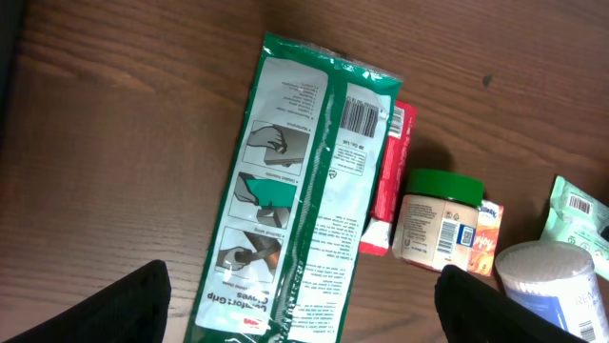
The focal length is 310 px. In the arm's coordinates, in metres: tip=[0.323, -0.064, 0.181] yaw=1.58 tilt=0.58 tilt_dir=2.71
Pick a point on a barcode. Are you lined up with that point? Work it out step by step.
Barcode: at (360, 112)
Going straight down, the gripper lands at: (250, 223)
Offset right in the picture ≈ 0.099 m
Offset up in the picture ≈ 0.102 m
Picture right, in the arm's axes = (cos(yaw), sin(yaw)) = (cos(1.58), sin(1.58)) = (-0.009, 1.000)
Picture up, in the arm's axes = (-sin(yaw), cos(yaw)) = (-1.000, -0.009)
Move = offset right × picture right + offset up × picture up = 0.099 × (-0.009, 1.000) + 0.102 × (-1.000, -0.009) = (-0.103, 0.098) m
Target = tip + move = (0.323, -0.064) + (-0.103, 0.098) = (0.220, 0.034) m
Distance to move = √((-0.103)² + 0.098²) = 0.142 m
Lined up (within 0.02 m)? 0.142 ≥ 0.02, so no
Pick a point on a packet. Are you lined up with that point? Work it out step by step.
Packet: at (282, 258)
Going straight down, the gripper lands at: (250, 223)
Offset right in the picture ≈ 0.028 m
Offset up in the picture ≈ -0.030 m
Picture right, in the arm's axes = (cos(yaw), sin(yaw)) = (cos(1.58), sin(1.58)) = (-0.009, 1.000)
Picture up, in the arm's axes = (-sin(yaw), cos(yaw)) = (-1.000, -0.009)
Move = offset right × picture right + offset up × picture up = 0.028 × (-0.009, 1.000) + (-0.030) × (-1.000, -0.009) = (0.030, 0.028) m
Target = tip + move = (0.323, -0.064) + (0.030, 0.028) = (0.353, -0.036) m
Distance to move = √(0.030² + 0.028²) = 0.041 m
Lined up (within 0.02 m)? 0.041 ≥ 0.02, so no
